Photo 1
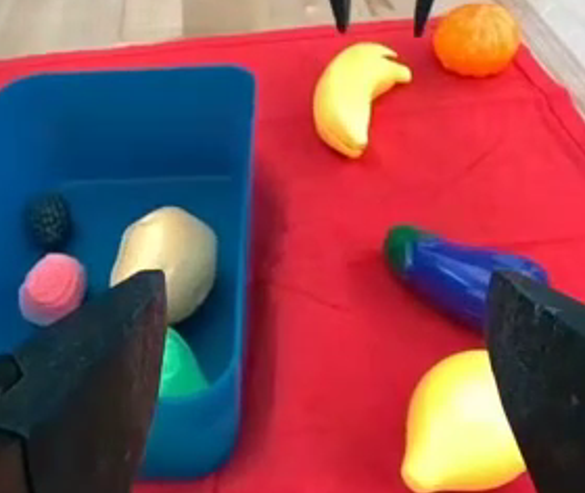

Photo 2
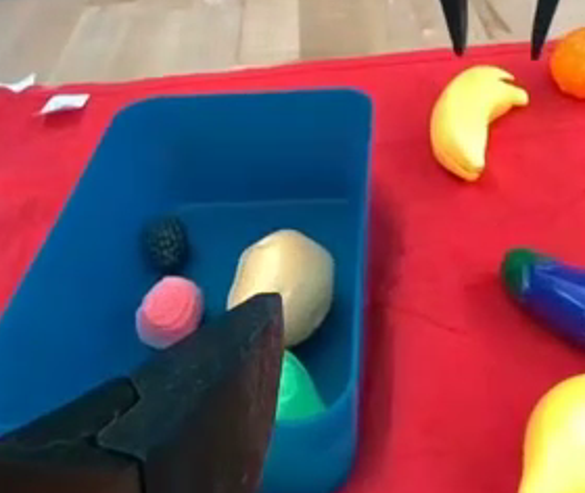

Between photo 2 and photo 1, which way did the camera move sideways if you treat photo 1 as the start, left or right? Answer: left
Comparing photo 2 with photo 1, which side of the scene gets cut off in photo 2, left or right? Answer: right
